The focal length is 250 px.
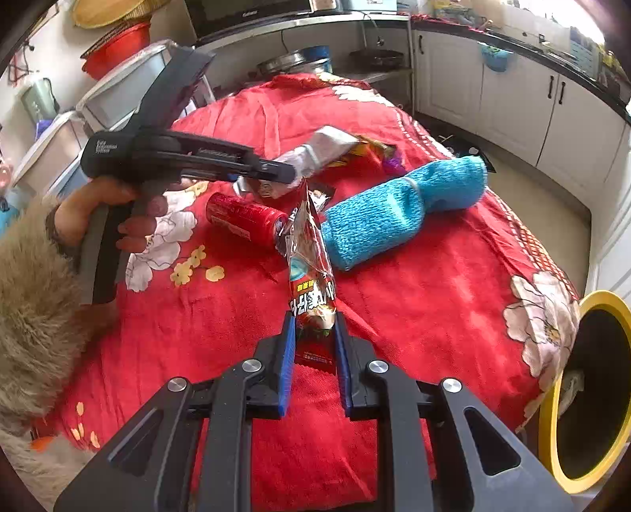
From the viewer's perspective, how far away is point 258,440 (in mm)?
118

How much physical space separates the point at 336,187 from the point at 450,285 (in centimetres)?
14.3

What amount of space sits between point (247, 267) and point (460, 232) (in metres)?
0.19

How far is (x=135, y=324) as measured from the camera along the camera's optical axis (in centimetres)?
18.7

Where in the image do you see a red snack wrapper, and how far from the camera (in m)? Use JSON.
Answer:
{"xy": [310, 272], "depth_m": 0.125}

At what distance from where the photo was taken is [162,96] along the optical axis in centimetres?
11.7

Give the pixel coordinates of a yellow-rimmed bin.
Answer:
(595, 387)

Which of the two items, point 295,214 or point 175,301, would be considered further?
point 175,301

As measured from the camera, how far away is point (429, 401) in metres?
0.06

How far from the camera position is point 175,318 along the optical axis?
18.4cm

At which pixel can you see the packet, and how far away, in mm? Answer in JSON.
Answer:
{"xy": [316, 153], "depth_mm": 226}

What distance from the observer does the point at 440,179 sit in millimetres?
170

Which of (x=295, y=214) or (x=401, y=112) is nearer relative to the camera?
(x=295, y=214)

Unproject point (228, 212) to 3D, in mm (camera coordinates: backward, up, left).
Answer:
(-214, 41, 81)

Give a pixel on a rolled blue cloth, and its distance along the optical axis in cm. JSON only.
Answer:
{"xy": [400, 209], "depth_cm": 17.8}

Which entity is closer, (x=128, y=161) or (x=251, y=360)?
(x=251, y=360)

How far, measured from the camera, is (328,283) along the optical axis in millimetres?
121

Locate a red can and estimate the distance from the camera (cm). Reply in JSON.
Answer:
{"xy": [245, 215], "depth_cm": 20.6}

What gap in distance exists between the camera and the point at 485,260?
166 millimetres

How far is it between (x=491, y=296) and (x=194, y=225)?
29.6 cm

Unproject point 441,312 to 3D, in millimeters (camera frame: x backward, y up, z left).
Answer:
(-147, -38, -86)

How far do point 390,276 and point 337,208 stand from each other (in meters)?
0.06
